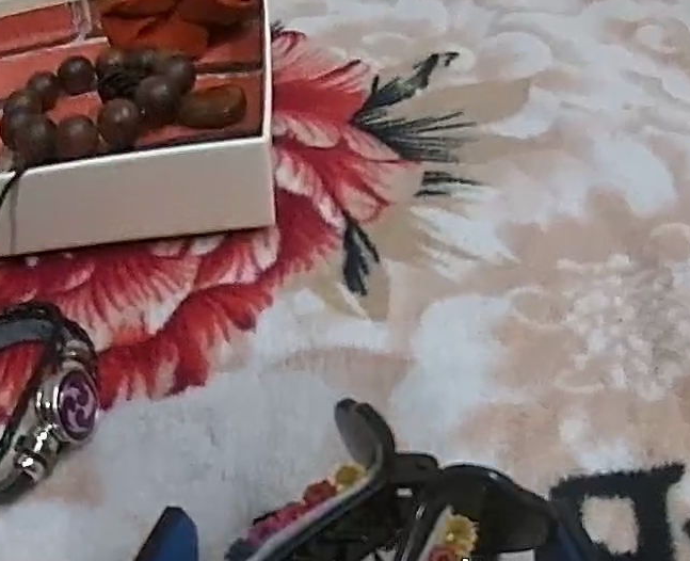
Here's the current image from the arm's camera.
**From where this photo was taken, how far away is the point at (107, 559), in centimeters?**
13.7 cm

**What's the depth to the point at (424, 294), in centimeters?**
19.9 cm

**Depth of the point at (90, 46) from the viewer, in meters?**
0.356 m

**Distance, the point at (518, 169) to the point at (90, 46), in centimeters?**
26.4 cm

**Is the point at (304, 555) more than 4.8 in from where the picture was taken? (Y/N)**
N

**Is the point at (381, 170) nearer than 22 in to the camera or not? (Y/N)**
Y

